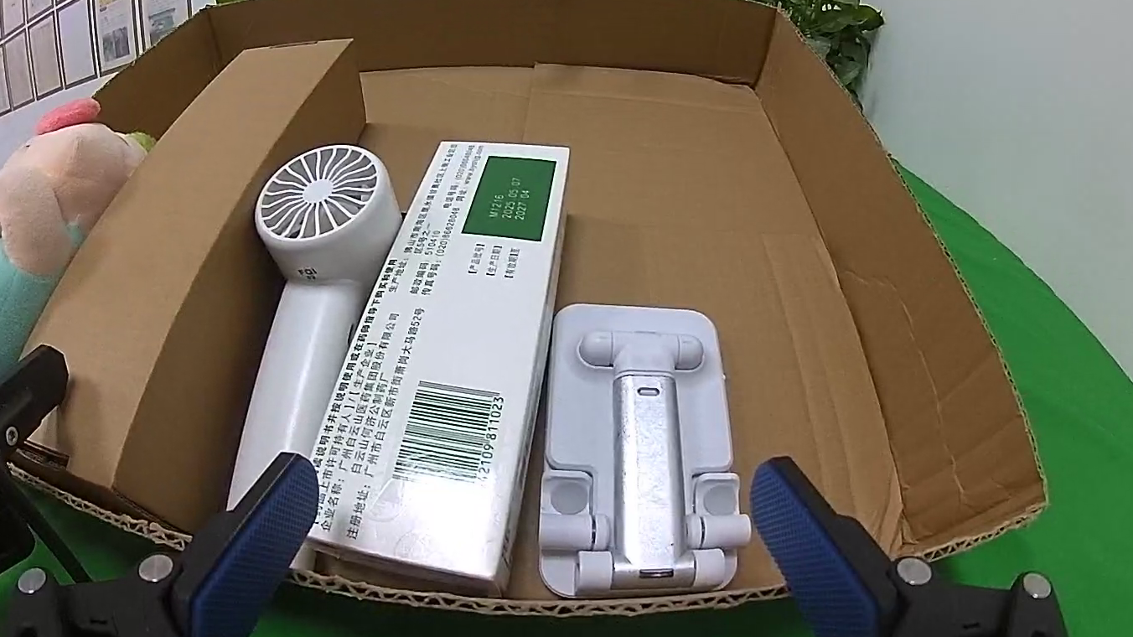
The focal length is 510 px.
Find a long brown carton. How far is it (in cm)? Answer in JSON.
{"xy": [194, 246], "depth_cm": 15.0}
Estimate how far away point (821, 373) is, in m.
0.189
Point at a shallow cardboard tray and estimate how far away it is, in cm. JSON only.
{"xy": [906, 313], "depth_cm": 16.6}
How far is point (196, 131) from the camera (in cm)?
19.8
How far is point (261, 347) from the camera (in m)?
0.184
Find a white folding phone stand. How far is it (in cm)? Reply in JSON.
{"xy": [638, 447], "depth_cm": 14.6}
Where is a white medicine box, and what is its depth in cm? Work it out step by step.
Pixel: (462, 347)
Edge pixels: (352, 337), (543, 372)
Apparent size = √((543 − 352)² + (372 − 337)²) = 194 px
Real size ≈ 6.1 cm
Distance from the camera = focal length × real size ÷ apparent size = 510 × 6.1 ÷ 194 = 16.0 cm
